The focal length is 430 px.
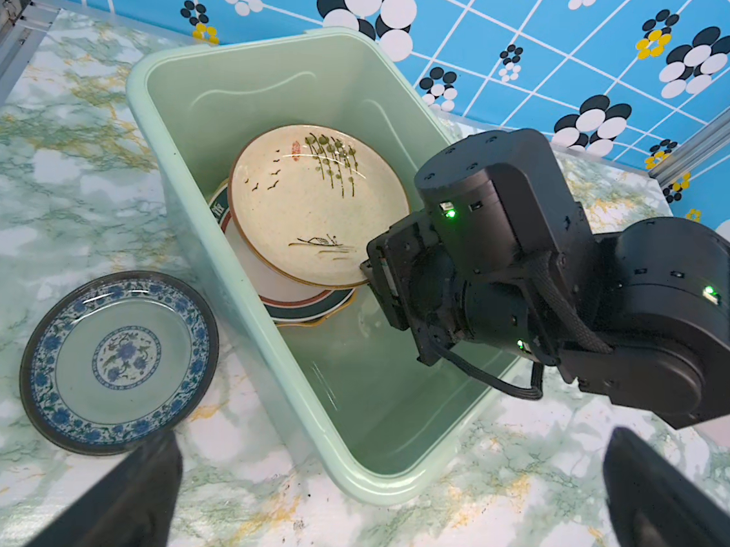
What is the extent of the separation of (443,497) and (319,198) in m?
0.317

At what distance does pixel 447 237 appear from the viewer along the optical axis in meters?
0.215

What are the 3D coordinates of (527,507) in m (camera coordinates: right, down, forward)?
(0.180, 0.236, 0.509)

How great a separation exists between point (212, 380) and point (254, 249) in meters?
0.128

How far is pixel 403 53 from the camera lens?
671mm

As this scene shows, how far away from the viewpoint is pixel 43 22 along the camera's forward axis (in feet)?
1.796

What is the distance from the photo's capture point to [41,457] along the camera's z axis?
0.382 m

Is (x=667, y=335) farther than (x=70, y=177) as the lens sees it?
No

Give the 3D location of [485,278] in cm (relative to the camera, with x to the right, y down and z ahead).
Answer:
(6.1, 0.1, 21.7)

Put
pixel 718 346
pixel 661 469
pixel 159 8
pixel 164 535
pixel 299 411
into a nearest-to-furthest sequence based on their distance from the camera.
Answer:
pixel 661 469 → pixel 164 535 → pixel 718 346 → pixel 299 411 → pixel 159 8

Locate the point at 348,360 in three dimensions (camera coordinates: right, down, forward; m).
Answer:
(-0.016, 0.086, 0.503)

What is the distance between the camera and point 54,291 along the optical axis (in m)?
0.427

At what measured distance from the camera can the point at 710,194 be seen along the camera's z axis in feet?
2.792

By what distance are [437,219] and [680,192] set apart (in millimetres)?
975

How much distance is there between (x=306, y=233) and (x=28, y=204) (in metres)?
0.288

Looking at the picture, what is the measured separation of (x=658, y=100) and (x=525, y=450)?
2.209 ft

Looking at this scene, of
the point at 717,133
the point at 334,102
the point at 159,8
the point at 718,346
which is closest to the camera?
the point at 718,346

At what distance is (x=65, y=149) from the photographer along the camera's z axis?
0.481 m

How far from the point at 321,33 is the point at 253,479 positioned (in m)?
0.410

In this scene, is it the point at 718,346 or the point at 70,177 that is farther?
the point at 70,177

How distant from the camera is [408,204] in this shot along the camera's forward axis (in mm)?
476

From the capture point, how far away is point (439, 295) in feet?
0.906

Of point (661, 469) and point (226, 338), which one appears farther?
point (226, 338)
